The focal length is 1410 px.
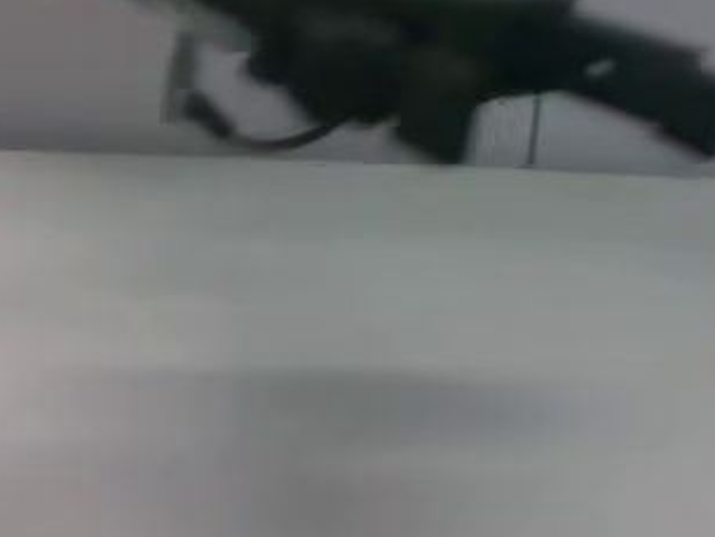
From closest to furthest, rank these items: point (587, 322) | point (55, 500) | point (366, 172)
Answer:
point (55, 500) → point (587, 322) → point (366, 172)

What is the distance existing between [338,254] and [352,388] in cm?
16.5

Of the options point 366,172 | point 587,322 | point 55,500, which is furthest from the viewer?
point 366,172

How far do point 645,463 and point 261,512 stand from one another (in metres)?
0.150

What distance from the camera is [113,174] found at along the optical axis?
0.855m

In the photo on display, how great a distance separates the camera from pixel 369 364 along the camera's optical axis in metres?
0.610

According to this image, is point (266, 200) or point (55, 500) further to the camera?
point (266, 200)

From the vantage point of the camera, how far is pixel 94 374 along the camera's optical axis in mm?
583

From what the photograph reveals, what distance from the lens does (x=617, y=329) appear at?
66.7 cm

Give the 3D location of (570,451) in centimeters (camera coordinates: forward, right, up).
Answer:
(54.4, 8.2, -7.0)

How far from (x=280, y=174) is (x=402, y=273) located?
0.186m

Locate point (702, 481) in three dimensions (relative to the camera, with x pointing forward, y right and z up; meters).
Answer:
(0.526, 0.128, -0.079)

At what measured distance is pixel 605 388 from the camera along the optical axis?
603 millimetres

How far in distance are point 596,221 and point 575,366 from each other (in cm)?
22.6

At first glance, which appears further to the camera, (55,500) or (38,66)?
(38,66)

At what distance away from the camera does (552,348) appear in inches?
25.17

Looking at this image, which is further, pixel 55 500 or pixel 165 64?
pixel 165 64

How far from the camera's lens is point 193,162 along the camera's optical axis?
892 millimetres

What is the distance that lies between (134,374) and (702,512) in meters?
0.232

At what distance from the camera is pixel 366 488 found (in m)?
0.510

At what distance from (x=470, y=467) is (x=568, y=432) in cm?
5.3

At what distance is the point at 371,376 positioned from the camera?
0.600 metres

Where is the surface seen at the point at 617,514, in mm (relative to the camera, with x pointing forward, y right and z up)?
(500, 91, -86)
